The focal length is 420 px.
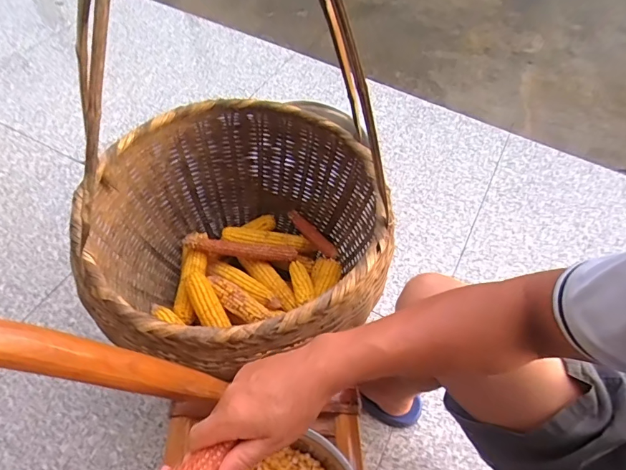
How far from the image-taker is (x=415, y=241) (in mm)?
1108

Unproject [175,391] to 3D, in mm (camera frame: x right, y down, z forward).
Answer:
(-149, 170, 458)

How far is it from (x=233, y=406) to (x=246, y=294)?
20.42 inches

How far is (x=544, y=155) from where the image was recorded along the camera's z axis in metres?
1.294

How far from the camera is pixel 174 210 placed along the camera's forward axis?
963mm

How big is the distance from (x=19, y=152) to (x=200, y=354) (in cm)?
104.3

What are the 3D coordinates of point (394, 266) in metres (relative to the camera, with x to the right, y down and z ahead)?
(0.205, 0.079, 1.067)

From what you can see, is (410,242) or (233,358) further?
(410,242)

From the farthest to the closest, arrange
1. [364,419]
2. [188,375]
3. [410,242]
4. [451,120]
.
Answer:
[451,120] > [410,242] > [364,419] > [188,375]

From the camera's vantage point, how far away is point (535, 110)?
1.549 m

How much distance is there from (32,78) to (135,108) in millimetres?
391

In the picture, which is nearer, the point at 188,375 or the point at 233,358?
the point at 188,375

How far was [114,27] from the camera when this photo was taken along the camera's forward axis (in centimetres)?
156.3

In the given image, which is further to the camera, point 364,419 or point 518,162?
point 518,162

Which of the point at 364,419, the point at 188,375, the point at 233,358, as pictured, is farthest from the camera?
the point at 364,419

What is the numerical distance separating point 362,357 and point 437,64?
1.663 meters

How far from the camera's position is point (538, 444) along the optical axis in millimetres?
440

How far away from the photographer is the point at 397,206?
46.33 inches

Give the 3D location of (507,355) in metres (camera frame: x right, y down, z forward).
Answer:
(0.181, 0.112, 0.393)

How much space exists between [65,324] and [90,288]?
1.453 ft

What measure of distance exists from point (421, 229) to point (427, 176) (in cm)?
19.6

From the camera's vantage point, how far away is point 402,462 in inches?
31.93

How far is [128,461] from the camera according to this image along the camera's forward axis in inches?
31.27
